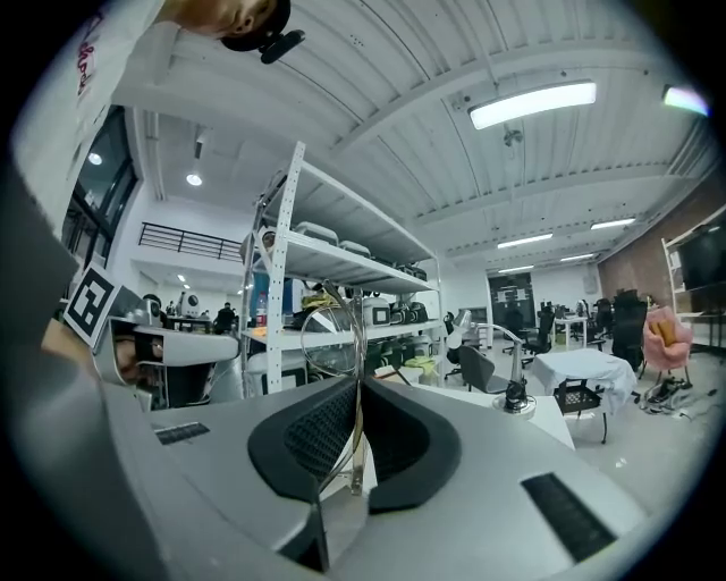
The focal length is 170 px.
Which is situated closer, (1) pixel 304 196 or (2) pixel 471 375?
(1) pixel 304 196

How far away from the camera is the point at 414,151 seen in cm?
159.1

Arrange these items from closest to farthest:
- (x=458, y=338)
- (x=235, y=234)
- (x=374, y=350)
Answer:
1. (x=458, y=338)
2. (x=374, y=350)
3. (x=235, y=234)

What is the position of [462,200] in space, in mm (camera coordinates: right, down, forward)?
(1613, -1465, 2365)

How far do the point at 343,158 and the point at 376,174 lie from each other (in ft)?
1.65

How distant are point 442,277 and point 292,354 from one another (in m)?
5.27

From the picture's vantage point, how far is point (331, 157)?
157.1cm

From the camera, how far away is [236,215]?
15.876ft

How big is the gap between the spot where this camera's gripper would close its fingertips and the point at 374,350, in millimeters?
1220

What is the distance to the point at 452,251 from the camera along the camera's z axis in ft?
14.22

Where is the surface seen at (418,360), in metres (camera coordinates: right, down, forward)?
(0.528, 0.676, 1.535)

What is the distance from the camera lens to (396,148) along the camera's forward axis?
5.113ft

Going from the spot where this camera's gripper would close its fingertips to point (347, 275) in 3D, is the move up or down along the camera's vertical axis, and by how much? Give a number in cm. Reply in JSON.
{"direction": "up", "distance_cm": 17.3}

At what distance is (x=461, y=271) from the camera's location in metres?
4.82

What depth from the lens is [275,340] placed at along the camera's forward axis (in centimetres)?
55.3

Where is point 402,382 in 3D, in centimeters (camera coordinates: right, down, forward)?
(18.1, 43.3, 72.8)

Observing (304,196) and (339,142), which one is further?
(339,142)

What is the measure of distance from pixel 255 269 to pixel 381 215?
96.4cm

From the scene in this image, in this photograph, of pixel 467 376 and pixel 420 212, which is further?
pixel 420 212

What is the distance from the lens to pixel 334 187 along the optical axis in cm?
88.7

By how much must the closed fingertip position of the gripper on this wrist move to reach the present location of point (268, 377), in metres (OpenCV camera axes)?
(-0.322, 0.250, 0.405)

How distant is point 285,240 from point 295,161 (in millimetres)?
431

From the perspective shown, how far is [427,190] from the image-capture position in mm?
2225

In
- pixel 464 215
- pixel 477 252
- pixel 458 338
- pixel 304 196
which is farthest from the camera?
pixel 477 252

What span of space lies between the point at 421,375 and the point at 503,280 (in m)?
4.54

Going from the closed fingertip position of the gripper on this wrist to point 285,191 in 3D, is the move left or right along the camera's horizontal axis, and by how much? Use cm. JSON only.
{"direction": "left", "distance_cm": 32.8}

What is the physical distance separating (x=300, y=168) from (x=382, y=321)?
47.24 inches
